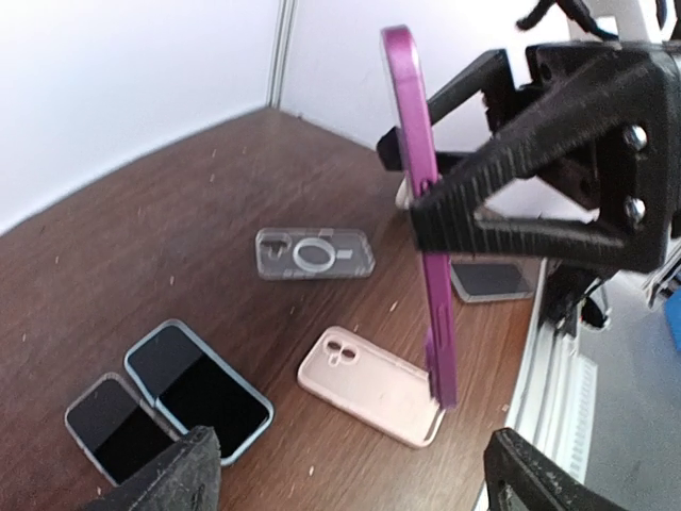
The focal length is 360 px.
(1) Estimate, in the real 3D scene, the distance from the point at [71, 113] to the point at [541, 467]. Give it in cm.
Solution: 66.5cm.
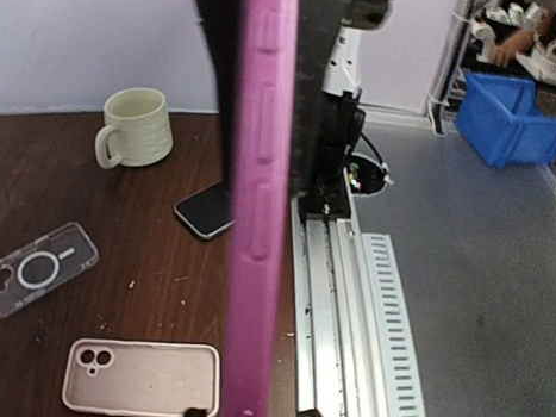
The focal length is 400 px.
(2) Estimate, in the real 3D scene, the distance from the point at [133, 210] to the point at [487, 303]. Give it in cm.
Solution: 47.2cm.
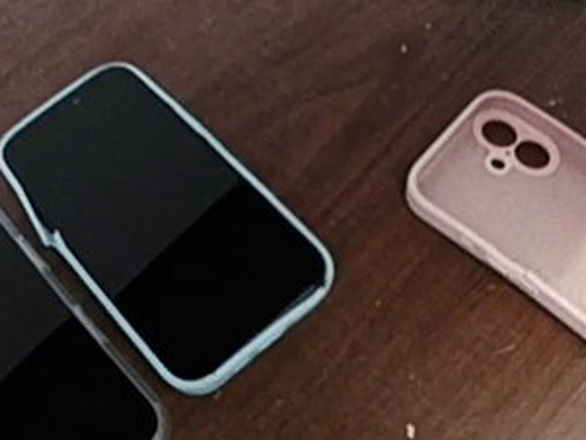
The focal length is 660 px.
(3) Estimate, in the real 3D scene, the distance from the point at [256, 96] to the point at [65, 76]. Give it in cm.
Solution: 9.7cm.
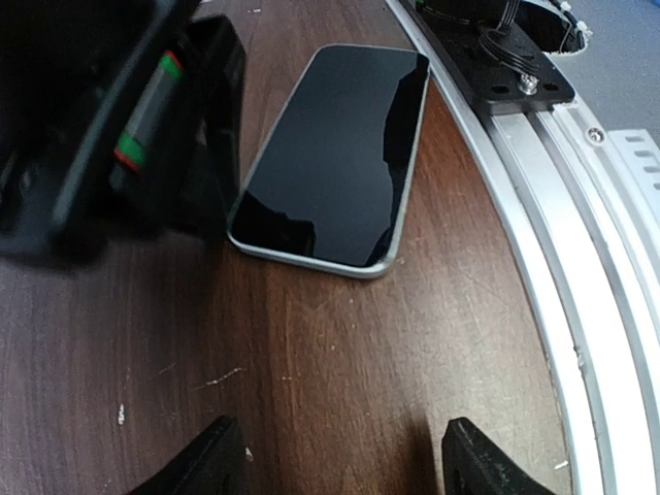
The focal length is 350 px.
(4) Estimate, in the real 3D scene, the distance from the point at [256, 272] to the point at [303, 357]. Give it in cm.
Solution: 4.1cm.
